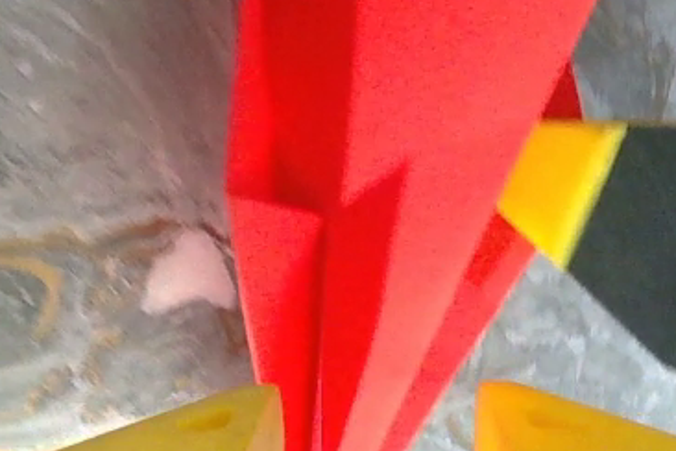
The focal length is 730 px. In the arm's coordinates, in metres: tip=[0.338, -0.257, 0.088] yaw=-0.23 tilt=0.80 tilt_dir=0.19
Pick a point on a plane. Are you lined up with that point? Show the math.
Plane: at (394, 37)
Where the gripper would land, going straight down: (133, 286)
Error right in the picture ≈ 0.032 m
Error up in the picture ≈ 0.049 m
Picture right, in the arm's axes = (cos(yaw), sin(yaw)) = (cos(-0.23), sin(-0.23)) = (0.974, -0.228)
Picture up, in the arm's axes = (-sin(yaw), cos(yaw)) = (0.228, 0.974)
Move = error right × picture right + error up × picture up = 0.032 × (0.974, -0.228) + 0.049 × (0.228, 0.974) = (0.042, 0.040) m
New position = tip + move = (0.338, -0.257) + (0.042, 0.040) = (0.380, -0.217) m
Distance to move = √(0.042² + 0.040²) = 0.058 m
Lined up (within 0.02 m)? 0.058 ≥ 0.02, so no
